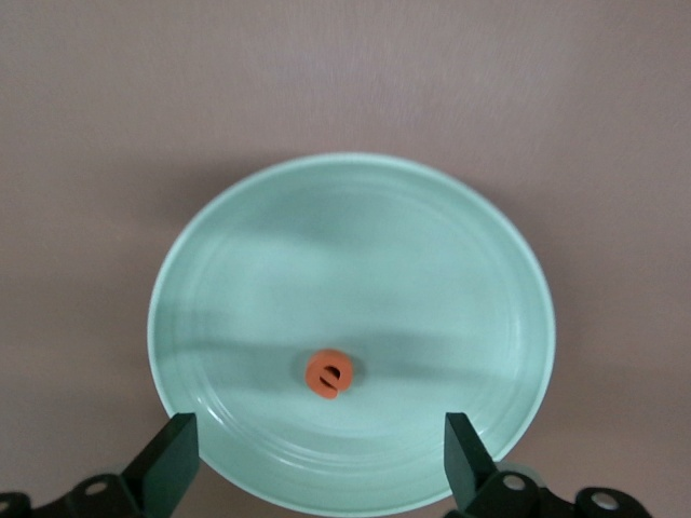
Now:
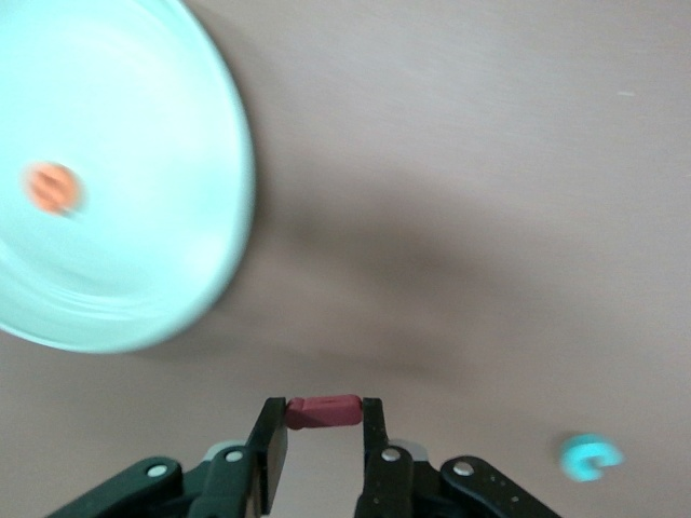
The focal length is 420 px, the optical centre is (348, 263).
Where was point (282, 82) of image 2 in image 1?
[541, 223]
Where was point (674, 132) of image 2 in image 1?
out of view
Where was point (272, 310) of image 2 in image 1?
[549, 416]
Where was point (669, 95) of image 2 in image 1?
out of view
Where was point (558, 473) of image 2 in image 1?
out of view
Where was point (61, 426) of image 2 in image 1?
out of view
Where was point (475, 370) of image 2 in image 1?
out of view
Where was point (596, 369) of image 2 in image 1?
out of view
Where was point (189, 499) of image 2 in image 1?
on the gripper
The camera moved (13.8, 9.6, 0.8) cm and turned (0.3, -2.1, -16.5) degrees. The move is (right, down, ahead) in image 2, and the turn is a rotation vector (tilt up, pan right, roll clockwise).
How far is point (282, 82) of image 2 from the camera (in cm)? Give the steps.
Same point in image 1: (541, 223)
Lens distortion: small
With the camera's turn undone = (541, 223) rotated by (-0.3, 2.1, 16.5) degrees = (563, 284)
Shift in x = 563 - 282 = 281 px
Pixels from centre = 563 - 348 = 215 px
Depth = (focal length * move right - pixels from centre * move ahead) / shift = (420 * 13.8 - 215 * 0.8) / 281 = (5796 - 172) / 281 = 5624 / 281 = 20.0 cm
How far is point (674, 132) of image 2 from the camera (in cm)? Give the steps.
Same point in image 1: out of view, so can't triangulate
Estimated depth ≈ 18.3 cm
